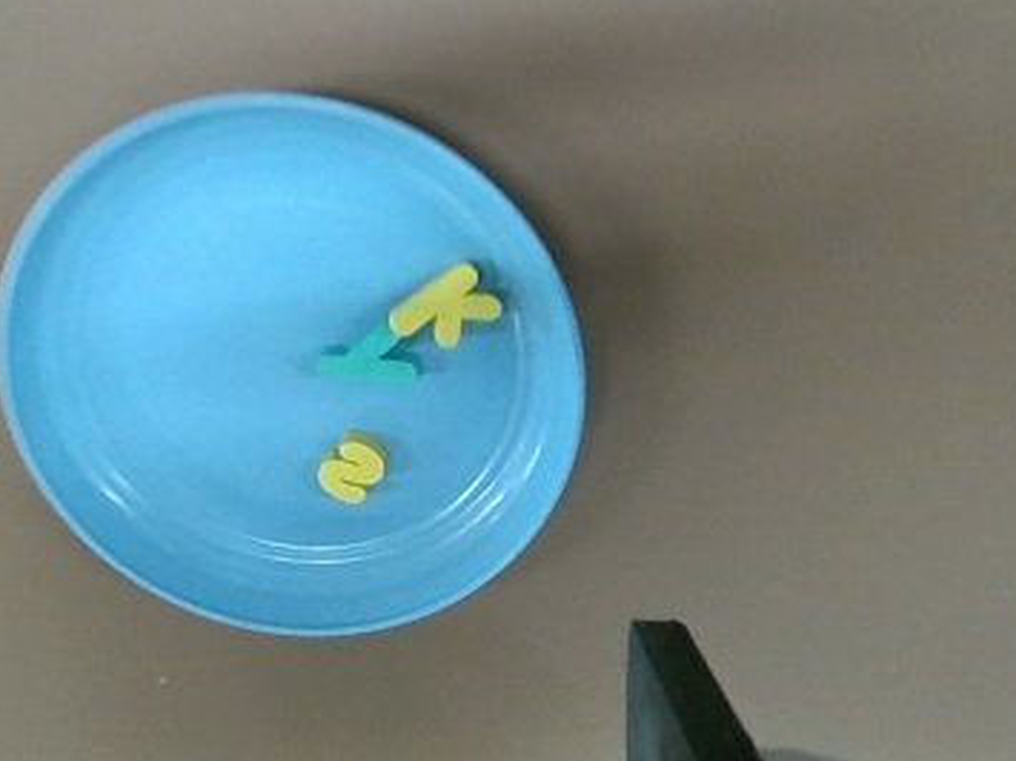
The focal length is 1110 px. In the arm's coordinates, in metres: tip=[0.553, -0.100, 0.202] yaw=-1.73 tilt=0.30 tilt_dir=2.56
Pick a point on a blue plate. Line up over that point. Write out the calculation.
Blue plate: at (110, 390)
Going straight down, the gripper lands at: (420, 194)
Offset right in the image ≈ -0.111 m
Offset up in the image ≈ -0.074 m
Image right, in the arm's axes = (cos(yaw), sin(yaw)) = (cos(-1.73), sin(-1.73)) = (-0.159, -0.987)
Image up, in the arm's axes = (-sin(yaw), cos(yaw)) = (0.987, -0.159)
Move = offset right × image right + offset up × image up = -0.111 × (-0.159, -0.987) + (-0.074) × (0.987, -0.159) = (-0.055, 0.121) m
Goal = tip + move = (0.553, -0.100) + (-0.055, 0.121) = (0.498, 0.021) m
Length of the move = √((-0.055)² + 0.121²) = 0.133 m
Lined up before moving (within 0.02 m)? 0.133 ≥ 0.02, so no
